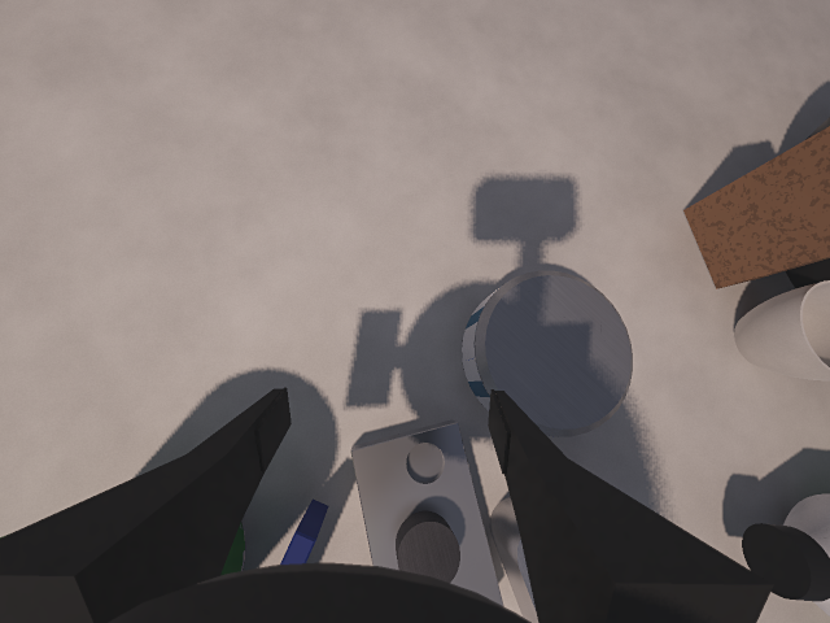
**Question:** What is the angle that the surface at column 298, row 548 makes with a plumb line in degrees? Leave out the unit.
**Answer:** 89

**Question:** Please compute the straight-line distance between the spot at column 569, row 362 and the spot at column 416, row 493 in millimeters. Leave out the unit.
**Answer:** 99

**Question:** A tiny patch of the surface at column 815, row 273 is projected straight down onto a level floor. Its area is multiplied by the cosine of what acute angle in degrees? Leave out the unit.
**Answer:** 73

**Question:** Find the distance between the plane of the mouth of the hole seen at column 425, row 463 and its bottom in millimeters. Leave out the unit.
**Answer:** 5

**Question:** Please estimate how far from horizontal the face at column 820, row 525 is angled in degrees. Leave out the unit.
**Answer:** 83

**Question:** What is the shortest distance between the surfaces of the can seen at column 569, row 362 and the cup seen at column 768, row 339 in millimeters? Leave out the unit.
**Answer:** 88

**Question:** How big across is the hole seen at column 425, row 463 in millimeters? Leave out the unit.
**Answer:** 19

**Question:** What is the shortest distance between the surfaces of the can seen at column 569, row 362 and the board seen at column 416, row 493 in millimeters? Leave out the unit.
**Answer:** 18

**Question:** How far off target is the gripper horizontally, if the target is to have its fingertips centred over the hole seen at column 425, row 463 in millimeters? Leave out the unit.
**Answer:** 37

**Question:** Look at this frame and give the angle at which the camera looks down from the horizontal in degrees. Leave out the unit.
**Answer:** 76

